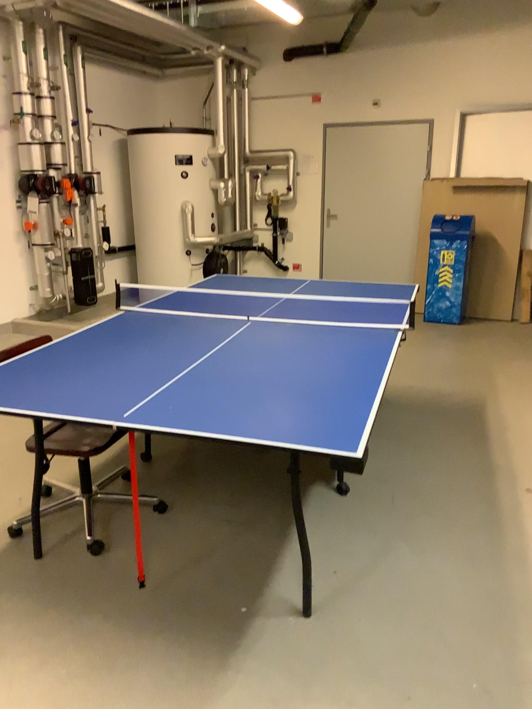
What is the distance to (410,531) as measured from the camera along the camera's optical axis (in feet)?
8.25

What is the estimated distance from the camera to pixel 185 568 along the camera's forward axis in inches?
90.3

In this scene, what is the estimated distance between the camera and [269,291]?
309 centimetres

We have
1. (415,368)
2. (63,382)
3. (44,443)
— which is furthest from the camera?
(415,368)

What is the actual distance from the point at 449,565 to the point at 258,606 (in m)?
0.78

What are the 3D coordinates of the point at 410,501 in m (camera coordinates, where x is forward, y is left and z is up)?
(2.75, -0.68, -0.72)

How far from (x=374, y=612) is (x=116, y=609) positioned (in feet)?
2.98

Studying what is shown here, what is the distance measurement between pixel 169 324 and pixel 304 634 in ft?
5.11

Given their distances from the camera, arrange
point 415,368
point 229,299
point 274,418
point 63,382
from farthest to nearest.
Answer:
point 415,368
point 229,299
point 63,382
point 274,418

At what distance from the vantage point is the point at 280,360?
7.75 feet

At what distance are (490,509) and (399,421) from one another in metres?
1.00

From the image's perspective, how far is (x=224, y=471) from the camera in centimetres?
306

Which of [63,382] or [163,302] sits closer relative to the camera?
[63,382]

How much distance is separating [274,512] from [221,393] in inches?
36.3

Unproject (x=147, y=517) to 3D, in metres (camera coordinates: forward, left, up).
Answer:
(2.60, 0.52, -0.76)

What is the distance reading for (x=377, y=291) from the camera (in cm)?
344

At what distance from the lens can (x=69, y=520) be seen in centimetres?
266

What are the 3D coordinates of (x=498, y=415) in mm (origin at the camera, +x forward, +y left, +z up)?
(3697, -1469, -432)

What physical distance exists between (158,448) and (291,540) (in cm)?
110

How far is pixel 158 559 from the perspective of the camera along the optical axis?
2.34m

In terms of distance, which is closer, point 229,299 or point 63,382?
point 63,382

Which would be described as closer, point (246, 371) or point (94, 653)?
point (94, 653)

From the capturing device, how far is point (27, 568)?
2324 mm
